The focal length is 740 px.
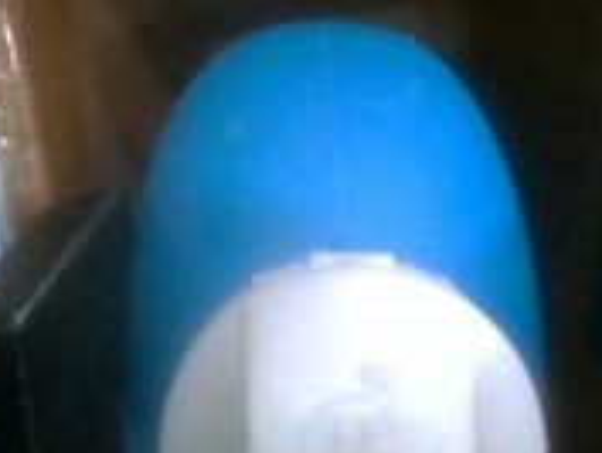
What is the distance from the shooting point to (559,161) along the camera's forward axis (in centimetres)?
16.6

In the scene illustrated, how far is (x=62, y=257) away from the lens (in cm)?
7.5

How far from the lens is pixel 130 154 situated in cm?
13.3

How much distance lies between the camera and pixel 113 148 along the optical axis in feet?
0.42

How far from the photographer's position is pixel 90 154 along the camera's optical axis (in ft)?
0.33

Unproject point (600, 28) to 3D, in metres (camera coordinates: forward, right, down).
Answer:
(0.135, 0.055, -0.036)

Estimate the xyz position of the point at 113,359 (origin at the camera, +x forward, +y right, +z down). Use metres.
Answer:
(0.089, -0.023, 0.016)

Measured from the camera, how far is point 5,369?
6.5 centimetres

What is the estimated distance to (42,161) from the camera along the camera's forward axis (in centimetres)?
8.9

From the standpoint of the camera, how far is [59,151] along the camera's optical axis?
0.293ft

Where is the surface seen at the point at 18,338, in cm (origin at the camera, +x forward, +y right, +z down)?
(6.4, -2.5, 1.0)

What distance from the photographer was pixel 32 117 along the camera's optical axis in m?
0.10
